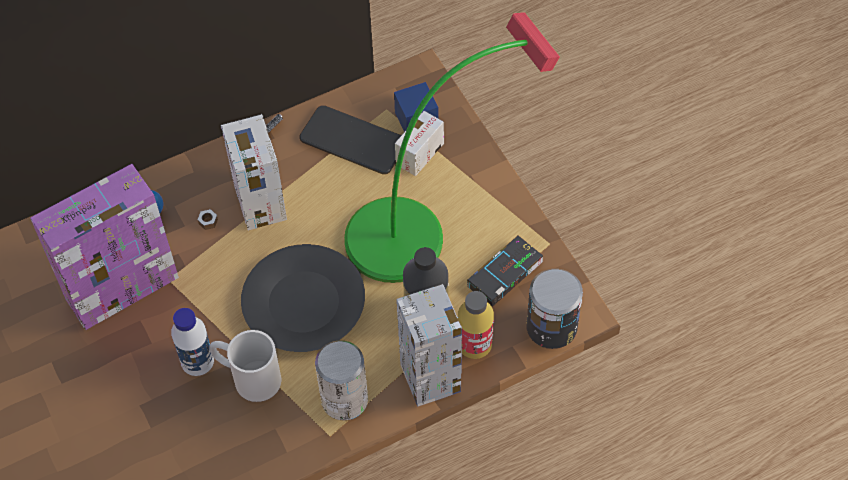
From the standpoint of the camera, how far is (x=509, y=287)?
220.2 centimetres

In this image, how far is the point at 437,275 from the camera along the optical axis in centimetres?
208.2

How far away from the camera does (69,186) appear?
2.73 metres

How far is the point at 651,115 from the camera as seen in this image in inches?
136.82

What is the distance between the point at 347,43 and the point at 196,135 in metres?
0.33

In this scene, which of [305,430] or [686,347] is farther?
[686,347]

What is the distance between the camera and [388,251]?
2.23m

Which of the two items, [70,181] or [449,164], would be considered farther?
[70,181]

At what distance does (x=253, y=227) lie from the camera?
2.27 metres

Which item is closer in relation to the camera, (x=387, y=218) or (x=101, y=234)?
(x=101, y=234)

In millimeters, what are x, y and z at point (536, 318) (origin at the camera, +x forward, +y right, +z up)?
(2107, 158, -110)

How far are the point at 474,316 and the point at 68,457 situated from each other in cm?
59.6

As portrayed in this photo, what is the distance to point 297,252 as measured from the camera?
223.8cm

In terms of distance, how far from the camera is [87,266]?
2.08 metres

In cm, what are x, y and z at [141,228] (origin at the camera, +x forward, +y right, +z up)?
(208.6, -39.2, 1.6)

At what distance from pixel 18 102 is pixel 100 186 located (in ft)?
1.70

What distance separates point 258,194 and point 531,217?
0.41 m
